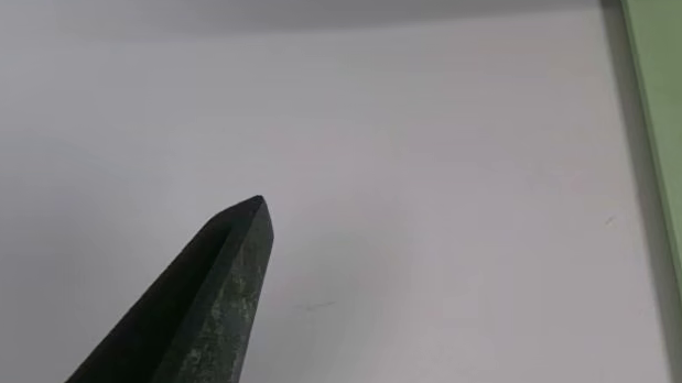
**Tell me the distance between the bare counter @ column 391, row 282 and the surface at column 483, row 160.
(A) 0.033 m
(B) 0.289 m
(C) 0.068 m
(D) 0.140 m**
(C) 0.068 m

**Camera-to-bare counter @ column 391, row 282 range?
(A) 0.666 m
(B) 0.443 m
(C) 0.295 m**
(C) 0.295 m

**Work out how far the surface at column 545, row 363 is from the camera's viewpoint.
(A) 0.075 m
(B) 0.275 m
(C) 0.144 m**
(B) 0.275 m

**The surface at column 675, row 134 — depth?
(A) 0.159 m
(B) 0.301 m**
(B) 0.301 m

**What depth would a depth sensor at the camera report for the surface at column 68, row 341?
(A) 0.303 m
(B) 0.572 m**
(A) 0.303 m

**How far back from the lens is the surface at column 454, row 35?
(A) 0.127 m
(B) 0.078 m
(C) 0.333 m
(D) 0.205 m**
(C) 0.333 m

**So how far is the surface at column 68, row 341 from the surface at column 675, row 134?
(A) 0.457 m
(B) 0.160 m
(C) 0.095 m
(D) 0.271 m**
(D) 0.271 m

